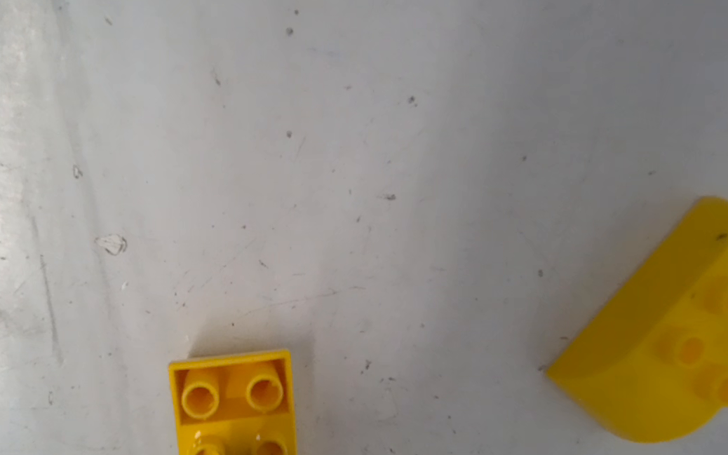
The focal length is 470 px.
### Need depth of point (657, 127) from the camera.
16.1 centimeters.

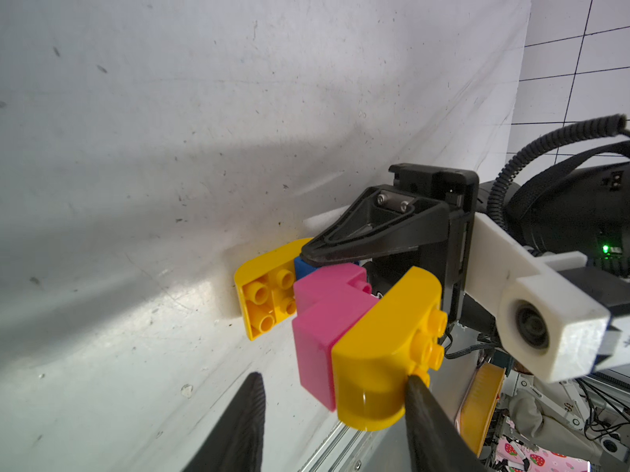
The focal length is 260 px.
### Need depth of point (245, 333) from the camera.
15.7 centimeters.

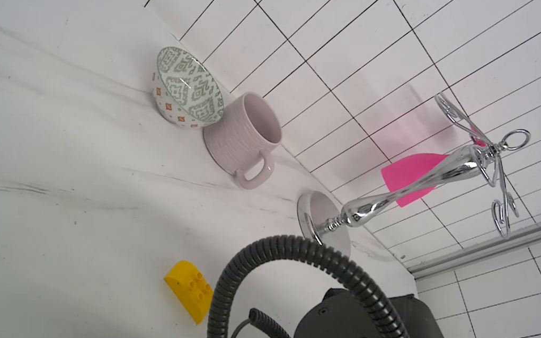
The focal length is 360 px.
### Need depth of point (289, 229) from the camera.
63.8 centimeters.

